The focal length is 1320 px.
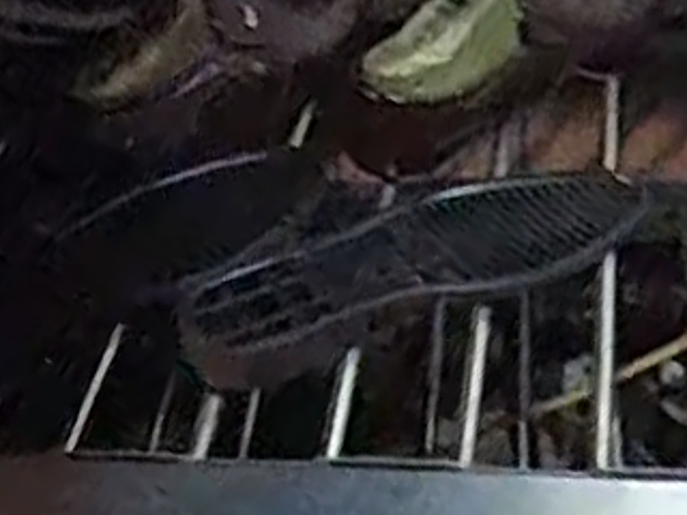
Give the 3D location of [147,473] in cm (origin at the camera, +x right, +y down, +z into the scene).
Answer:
(-8.9, 9.8, 60.7)

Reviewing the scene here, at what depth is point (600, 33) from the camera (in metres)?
0.977

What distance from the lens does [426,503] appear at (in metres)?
0.564

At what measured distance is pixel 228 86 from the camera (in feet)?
2.667

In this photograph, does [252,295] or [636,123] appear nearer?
[252,295]

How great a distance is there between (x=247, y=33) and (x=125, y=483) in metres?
0.323

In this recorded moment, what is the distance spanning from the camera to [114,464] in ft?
2.026

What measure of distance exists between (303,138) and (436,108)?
0.094 metres

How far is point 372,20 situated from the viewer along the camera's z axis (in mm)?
966

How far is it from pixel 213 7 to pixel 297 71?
64 millimetres

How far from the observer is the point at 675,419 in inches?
47.51

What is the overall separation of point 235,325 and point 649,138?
46.5 centimetres

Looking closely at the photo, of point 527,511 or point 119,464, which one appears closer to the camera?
point 527,511

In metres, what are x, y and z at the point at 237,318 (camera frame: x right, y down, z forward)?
(-0.055, 0.032, 0.689)

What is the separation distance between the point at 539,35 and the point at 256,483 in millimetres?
340

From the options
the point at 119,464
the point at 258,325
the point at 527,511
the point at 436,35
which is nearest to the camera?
the point at 527,511

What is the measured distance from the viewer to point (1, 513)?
59.3cm

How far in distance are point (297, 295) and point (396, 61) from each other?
153mm

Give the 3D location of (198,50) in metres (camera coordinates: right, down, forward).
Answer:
(-0.088, -0.126, 0.808)

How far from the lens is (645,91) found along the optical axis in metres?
0.997

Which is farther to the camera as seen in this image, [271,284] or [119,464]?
[271,284]

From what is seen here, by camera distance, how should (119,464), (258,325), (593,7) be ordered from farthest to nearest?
(593,7) > (258,325) > (119,464)

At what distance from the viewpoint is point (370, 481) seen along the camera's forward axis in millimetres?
579
